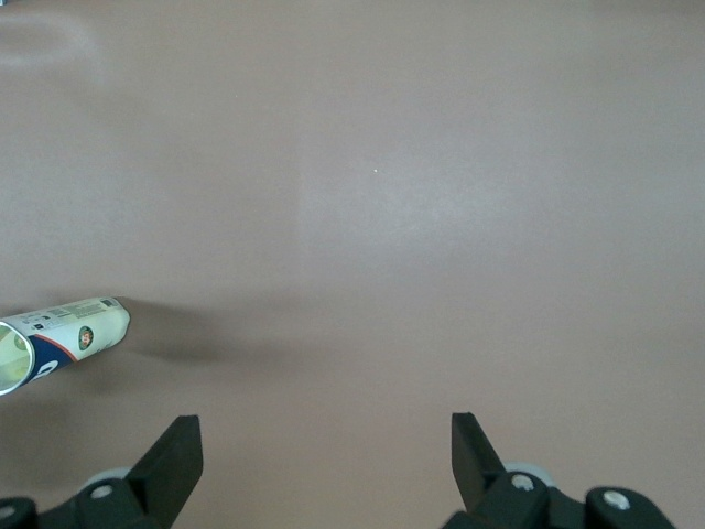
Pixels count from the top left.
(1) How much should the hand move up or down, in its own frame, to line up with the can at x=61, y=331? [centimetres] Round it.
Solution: Down by 5 centimetres
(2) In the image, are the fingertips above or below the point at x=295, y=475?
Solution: Above
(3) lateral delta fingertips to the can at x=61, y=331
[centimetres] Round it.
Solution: Left by 31 centimetres
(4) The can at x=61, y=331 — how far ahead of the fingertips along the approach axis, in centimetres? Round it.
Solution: Around 30 centimetres
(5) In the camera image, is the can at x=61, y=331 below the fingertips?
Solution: No
